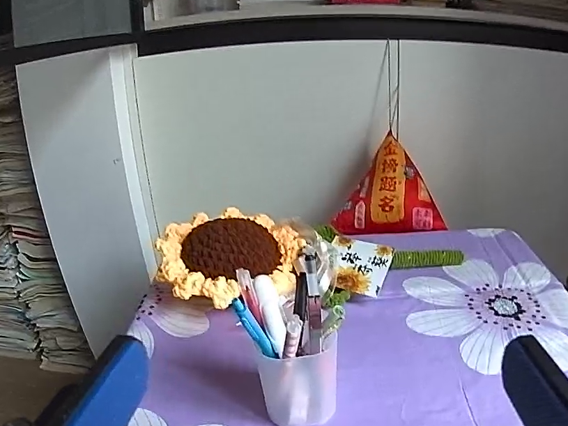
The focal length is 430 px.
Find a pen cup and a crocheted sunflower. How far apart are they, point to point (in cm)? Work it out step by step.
Pen cup: at (299, 387), depth ≈ 33.7 cm
Crocheted sunflower: at (202, 251), depth ≈ 52.6 cm
Offset in the image plane ≈ 16.9 cm
Depth offset = 52.6 − 33.7 = 18.9 cm
Distance = √(offset in the image plane² + depth offset²) = √(16.9² + 18.9²) = 25.4 cm
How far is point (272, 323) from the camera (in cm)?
34.6
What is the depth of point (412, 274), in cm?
59.4
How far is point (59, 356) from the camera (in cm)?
103.6
